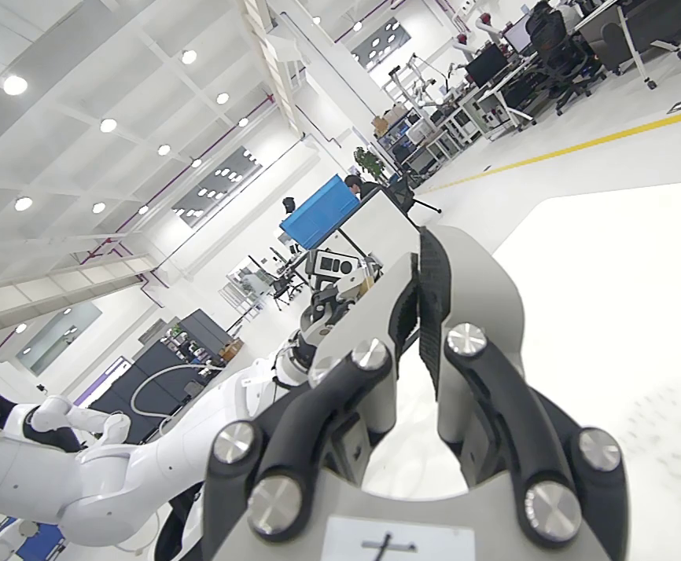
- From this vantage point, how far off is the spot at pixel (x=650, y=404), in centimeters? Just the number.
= 25.7
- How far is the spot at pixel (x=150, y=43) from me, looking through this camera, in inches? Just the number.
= 157.7
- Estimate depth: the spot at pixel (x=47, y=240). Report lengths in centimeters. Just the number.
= 565.3
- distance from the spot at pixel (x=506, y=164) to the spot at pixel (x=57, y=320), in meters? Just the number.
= 7.099
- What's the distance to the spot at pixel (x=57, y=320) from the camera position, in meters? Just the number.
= 6.371
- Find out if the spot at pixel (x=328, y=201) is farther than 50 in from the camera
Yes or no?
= yes
